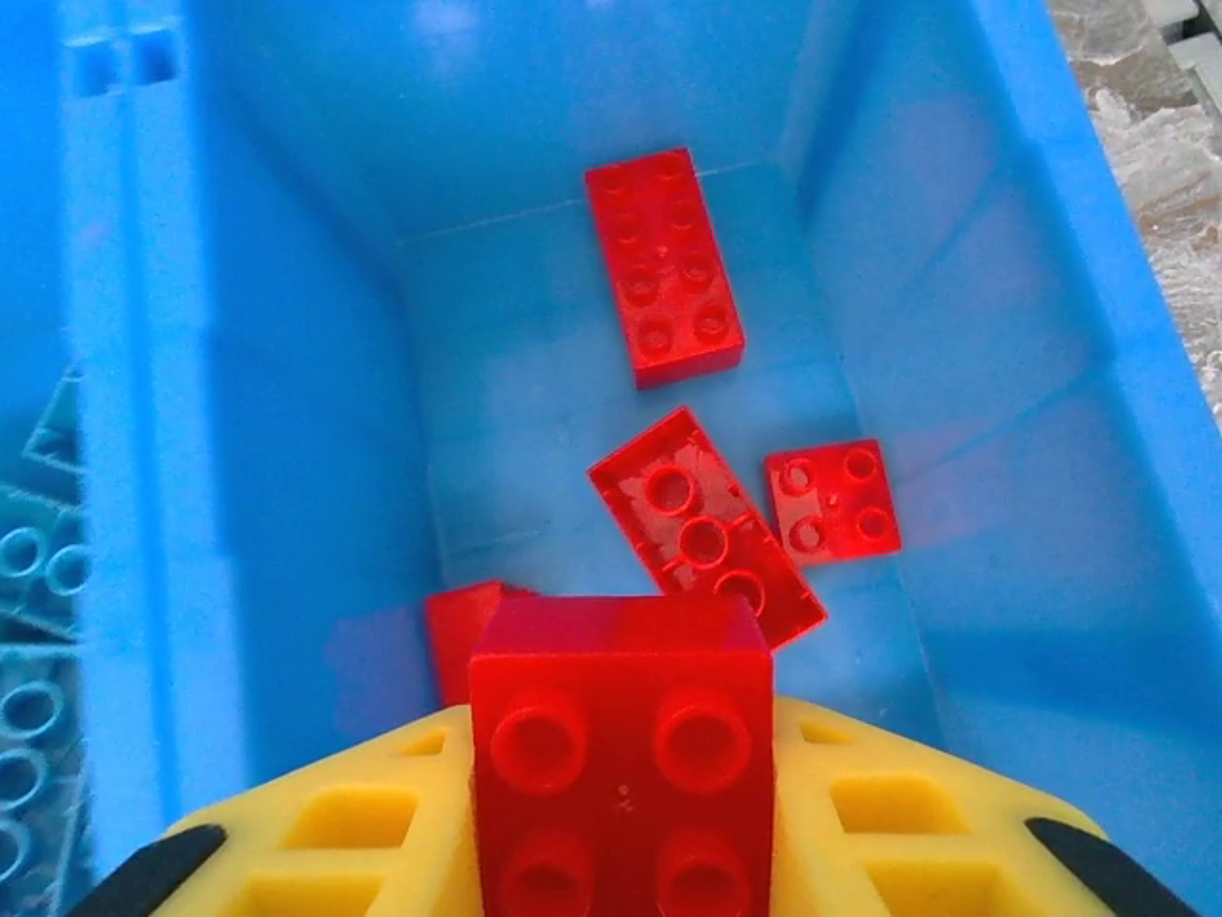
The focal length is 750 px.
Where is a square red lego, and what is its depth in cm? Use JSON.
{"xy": [621, 755], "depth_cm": 7.2}
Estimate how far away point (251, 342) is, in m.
0.127
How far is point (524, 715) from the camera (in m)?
0.069
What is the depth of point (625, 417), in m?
0.220
